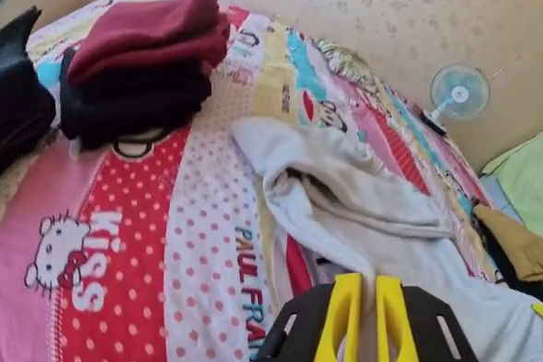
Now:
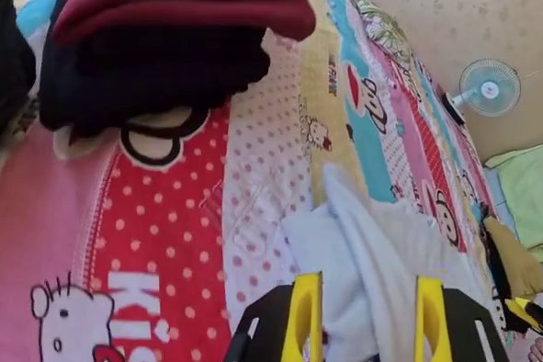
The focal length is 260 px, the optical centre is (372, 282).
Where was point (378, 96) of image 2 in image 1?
[338, 112]
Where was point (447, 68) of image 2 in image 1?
[418, 86]
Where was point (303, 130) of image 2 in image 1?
hidden
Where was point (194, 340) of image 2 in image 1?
[135, 252]
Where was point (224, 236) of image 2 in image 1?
[173, 195]
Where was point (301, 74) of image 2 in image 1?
[255, 100]
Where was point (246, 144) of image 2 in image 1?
[200, 144]
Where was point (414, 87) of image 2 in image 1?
[383, 106]
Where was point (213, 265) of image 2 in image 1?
[162, 211]
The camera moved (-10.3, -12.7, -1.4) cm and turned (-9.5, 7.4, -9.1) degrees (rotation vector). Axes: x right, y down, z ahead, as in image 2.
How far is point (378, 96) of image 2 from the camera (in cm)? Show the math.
Same point in image 1: (338, 112)
Lens distortion: too large to triangulate
Estimated depth ≈ 54.9 cm
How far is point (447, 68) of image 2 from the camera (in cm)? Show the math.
Same point in image 1: (418, 86)
Lens distortion: too large to triangulate
Estimated depth ≈ 112.2 cm
